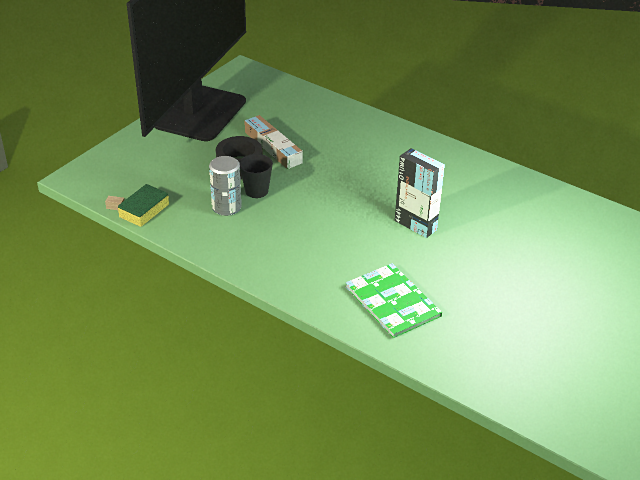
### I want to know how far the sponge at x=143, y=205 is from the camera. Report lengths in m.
The camera is 2.21 m from the sponge at x=143, y=205.

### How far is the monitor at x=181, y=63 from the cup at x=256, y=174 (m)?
I'd say 0.36 m.

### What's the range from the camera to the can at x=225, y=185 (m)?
I'd say 2.18 m.

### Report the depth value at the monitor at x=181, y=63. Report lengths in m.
The monitor at x=181, y=63 sits about 2.38 m away.

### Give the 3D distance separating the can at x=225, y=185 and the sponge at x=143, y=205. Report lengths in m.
It's about 0.19 m.

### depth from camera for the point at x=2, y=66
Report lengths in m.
4.08 m from the camera.

